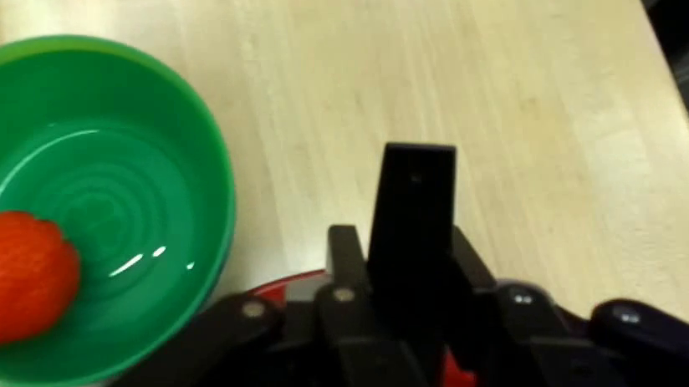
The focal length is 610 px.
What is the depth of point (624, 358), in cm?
11.2
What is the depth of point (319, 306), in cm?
12.2
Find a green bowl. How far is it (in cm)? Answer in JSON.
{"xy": [63, 132], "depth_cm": 25.5}
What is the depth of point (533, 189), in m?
0.257
